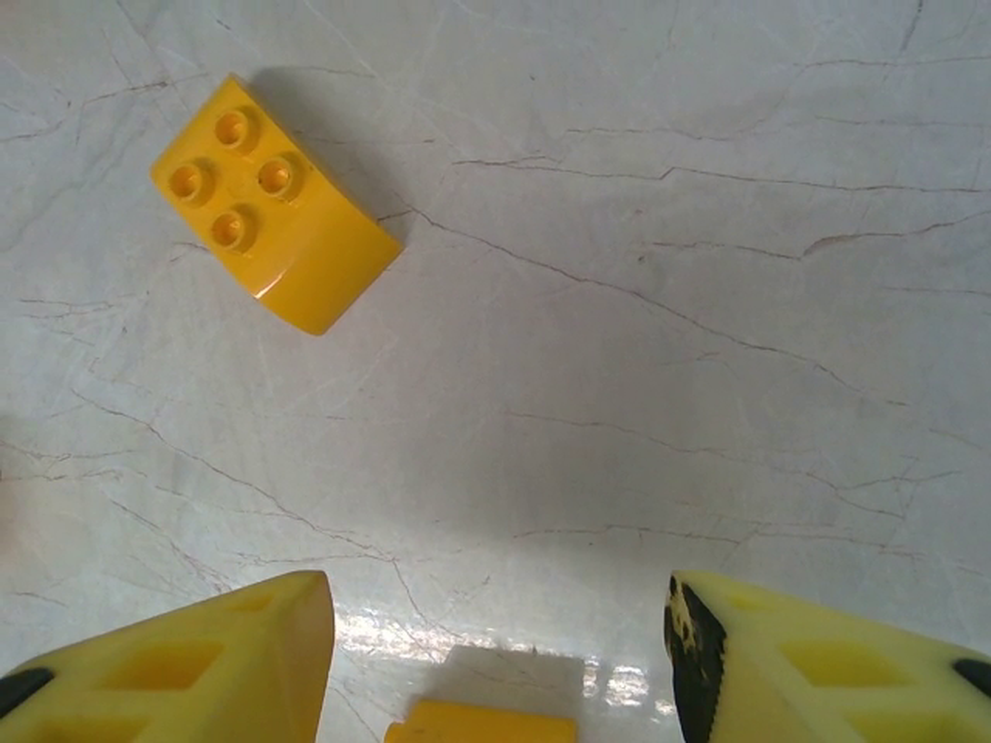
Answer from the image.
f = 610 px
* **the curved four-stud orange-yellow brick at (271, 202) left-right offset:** left 5.1 centimetres
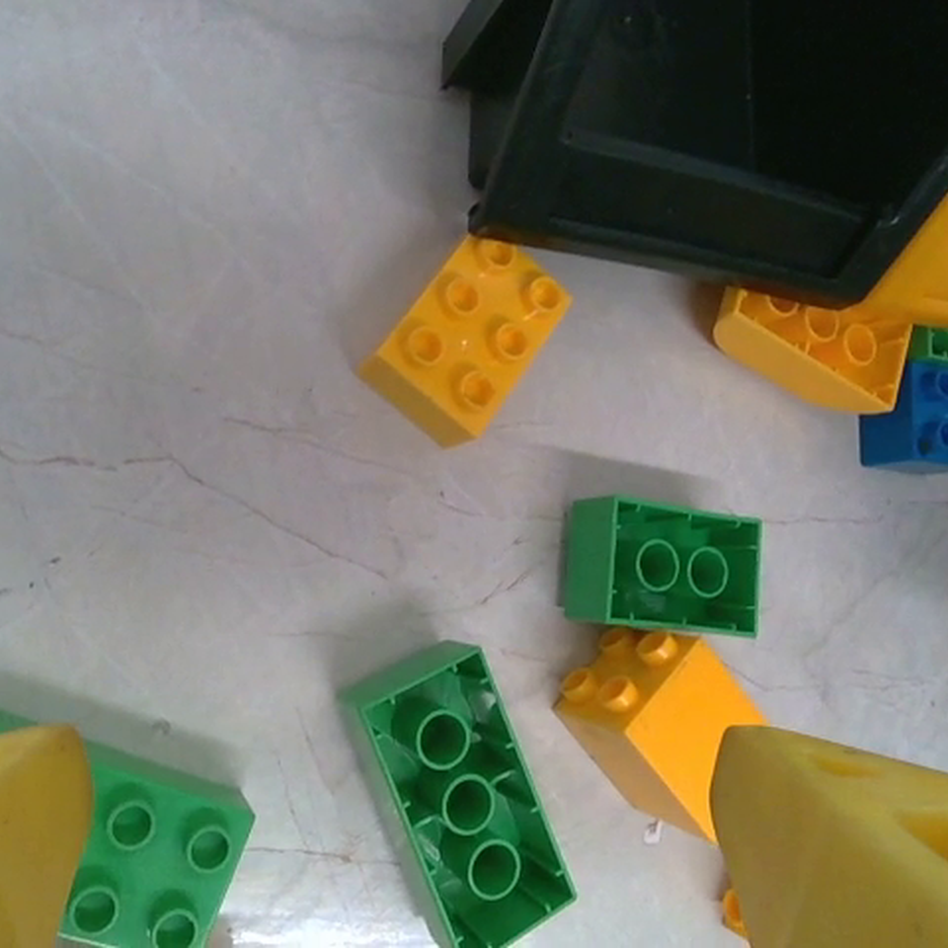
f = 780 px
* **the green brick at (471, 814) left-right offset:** right 1.6 centimetres
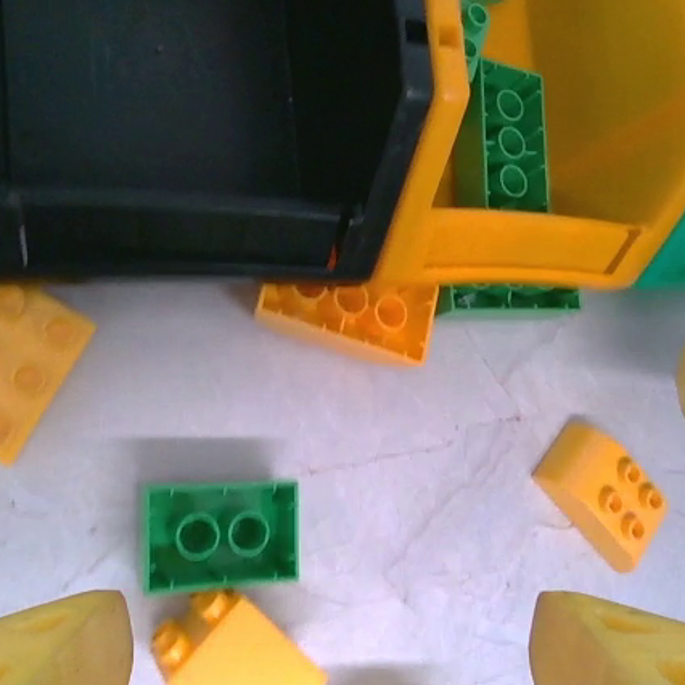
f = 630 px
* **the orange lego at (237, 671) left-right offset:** left 2.6 centimetres
